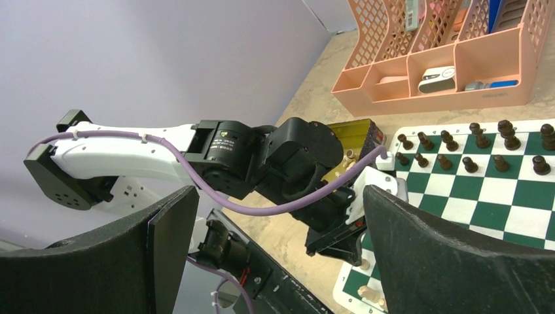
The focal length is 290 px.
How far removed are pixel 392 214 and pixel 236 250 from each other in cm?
55.1

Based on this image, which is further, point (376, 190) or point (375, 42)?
point (375, 42)

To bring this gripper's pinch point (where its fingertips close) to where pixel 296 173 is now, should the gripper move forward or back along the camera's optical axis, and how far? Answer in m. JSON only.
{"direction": "forward", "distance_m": 0.153}

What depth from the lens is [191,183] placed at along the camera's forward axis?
0.34m

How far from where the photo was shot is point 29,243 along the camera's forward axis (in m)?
0.66

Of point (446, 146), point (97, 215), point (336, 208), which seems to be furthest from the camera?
point (97, 215)

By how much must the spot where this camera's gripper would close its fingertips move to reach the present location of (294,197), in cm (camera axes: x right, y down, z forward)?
(1.4, 2.5, 17.1)

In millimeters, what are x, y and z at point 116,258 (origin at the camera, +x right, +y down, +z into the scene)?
(-45, 26, 77)

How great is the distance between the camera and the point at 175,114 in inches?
31.18

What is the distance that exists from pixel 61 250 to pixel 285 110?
89.8cm

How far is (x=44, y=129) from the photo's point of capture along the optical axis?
0.65 meters

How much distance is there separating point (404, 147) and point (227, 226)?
521mm

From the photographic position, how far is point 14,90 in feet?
2.00

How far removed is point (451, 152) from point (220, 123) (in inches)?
14.08

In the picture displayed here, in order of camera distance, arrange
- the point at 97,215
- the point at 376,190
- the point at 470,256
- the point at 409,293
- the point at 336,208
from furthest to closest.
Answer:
the point at 97,215, the point at 336,208, the point at 376,190, the point at 409,293, the point at 470,256

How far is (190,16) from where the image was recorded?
775mm

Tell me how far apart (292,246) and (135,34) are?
0.65 m

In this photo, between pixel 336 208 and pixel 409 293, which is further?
pixel 336 208

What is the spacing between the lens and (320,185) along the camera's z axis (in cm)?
34.4

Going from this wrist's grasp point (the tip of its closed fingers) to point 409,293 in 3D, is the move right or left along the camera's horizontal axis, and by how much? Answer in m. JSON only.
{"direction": "right", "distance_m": 0.045}

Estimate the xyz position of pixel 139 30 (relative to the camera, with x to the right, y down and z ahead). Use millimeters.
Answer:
(-364, -334, 717)

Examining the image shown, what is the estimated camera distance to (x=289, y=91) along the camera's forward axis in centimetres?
97.2

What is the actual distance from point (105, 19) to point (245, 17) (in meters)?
0.37

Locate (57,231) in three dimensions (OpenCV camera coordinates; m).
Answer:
(-0.554, 0.172, 0.689)

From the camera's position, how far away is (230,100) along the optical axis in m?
0.87

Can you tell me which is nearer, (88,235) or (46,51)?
(88,235)

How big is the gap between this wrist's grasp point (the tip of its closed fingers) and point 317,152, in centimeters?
14.0
